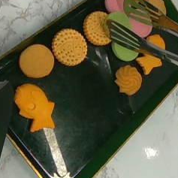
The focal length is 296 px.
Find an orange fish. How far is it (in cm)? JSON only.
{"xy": [34, 104], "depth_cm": 33.8}
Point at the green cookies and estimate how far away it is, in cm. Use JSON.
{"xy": [122, 50], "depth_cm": 41.8}
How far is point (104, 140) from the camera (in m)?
0.39
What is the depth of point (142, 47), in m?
0.39
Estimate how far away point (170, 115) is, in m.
0.46
